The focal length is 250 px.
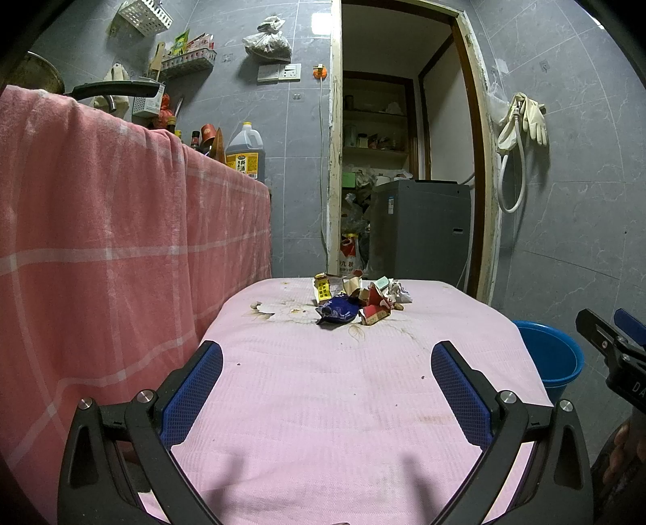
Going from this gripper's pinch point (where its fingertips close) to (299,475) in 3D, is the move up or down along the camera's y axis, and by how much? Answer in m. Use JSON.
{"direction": "down", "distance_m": 0.091}

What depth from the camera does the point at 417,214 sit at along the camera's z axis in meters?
1.239

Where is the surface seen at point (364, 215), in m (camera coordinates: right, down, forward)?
(0.304, -0.426, 1.822)

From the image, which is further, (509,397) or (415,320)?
(415,320)

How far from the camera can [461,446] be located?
0.123 metres

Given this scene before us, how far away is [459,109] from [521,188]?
861mm

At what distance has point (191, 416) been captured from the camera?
7.2 cm

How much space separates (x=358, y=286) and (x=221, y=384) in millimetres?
226

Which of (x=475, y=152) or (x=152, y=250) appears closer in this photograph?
(x=152, y=250)

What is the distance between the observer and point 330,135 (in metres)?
0.816

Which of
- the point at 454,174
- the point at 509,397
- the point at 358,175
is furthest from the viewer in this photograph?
the point at 358,175

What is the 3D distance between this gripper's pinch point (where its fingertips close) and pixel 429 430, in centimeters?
11.4

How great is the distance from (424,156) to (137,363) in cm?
229.5

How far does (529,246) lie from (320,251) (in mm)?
898

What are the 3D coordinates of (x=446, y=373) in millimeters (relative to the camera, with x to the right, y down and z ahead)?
(53, 44, 92)

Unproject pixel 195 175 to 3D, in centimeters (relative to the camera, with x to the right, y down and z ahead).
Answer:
(-17.6, -13.2, 28.6)

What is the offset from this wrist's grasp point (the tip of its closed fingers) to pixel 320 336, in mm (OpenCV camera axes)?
(-4, 39, 148)

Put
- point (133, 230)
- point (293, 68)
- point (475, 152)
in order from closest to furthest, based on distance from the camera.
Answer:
1. point (133, 230)
2. point (293, 68)
3. point (475, 152)

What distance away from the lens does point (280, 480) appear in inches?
4.29

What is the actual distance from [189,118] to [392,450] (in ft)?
3.780

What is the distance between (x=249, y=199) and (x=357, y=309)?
38.4 cm

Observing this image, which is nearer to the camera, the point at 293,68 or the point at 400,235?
the point at 293,68

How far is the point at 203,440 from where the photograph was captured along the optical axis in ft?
0.429

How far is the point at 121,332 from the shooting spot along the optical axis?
158 millimetres

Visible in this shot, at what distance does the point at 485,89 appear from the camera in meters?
0.730

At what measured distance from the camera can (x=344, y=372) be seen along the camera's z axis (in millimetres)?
219

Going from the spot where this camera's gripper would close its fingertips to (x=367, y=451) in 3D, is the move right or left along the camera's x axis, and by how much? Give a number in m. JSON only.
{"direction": "right", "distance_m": 0.029}
